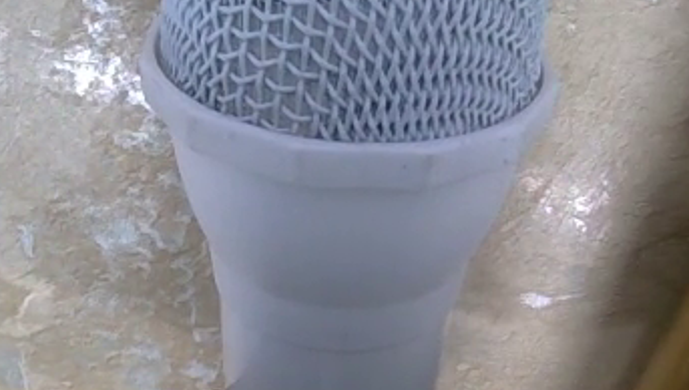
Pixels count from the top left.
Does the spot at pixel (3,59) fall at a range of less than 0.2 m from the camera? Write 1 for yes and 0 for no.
1
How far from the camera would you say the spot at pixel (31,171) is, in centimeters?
Looks like 14.5 cm.
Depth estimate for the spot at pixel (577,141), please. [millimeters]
About 140 mm.
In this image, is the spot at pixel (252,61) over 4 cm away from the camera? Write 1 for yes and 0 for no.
1
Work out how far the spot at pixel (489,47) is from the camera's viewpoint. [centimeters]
9.3 cm.
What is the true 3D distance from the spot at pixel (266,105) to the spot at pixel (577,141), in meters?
Looks like 0.067 m.
